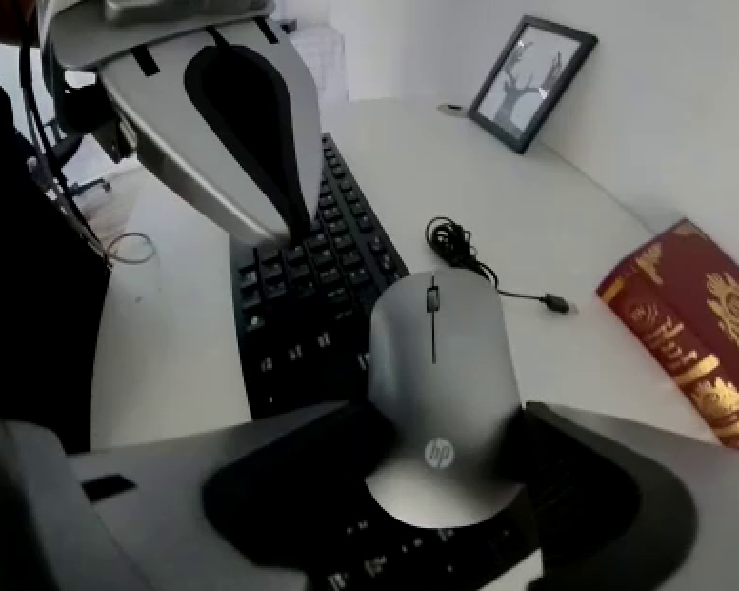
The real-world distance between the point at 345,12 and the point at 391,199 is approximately 156.5 cm.
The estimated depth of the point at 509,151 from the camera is 36.0 cm.
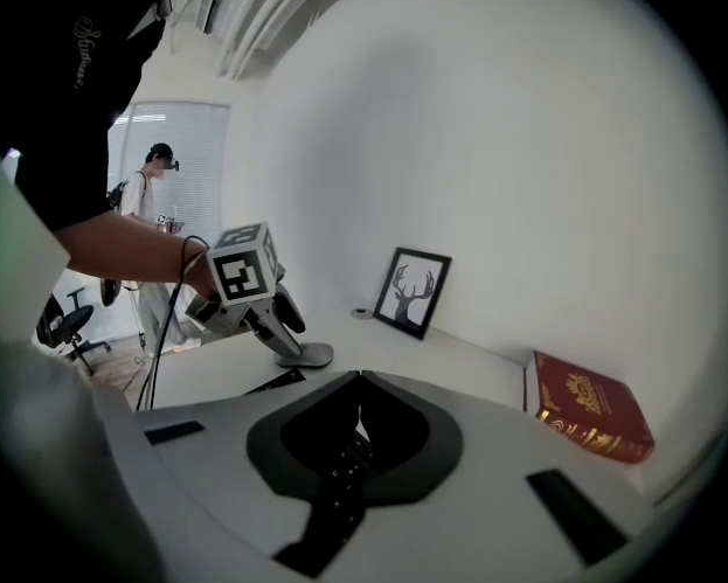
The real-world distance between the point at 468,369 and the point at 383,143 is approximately 61.1 cm.
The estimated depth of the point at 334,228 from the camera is 63.3 cm.
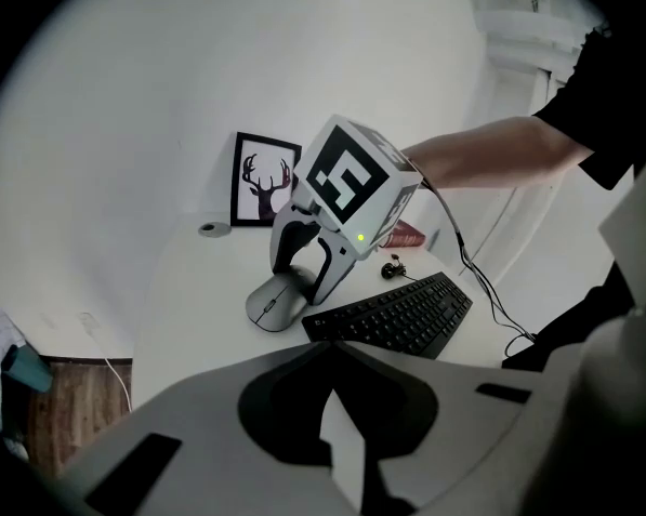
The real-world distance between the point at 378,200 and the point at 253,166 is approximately 32.9 cm.
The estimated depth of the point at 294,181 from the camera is 37.0 cm.
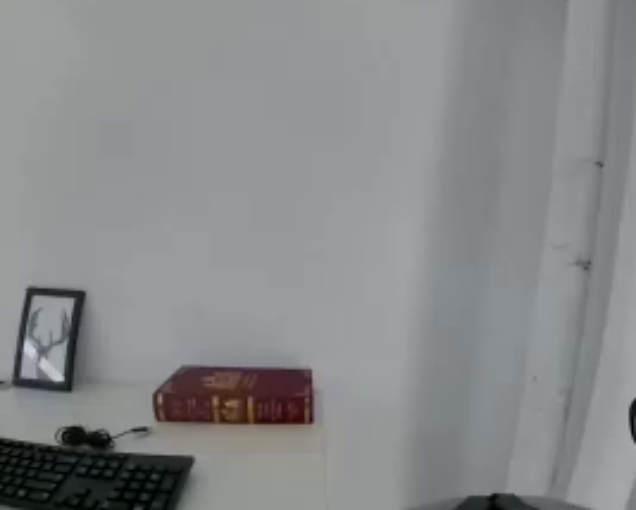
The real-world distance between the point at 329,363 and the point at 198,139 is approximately 54.8 cm.
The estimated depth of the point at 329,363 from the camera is 78.8 cm.
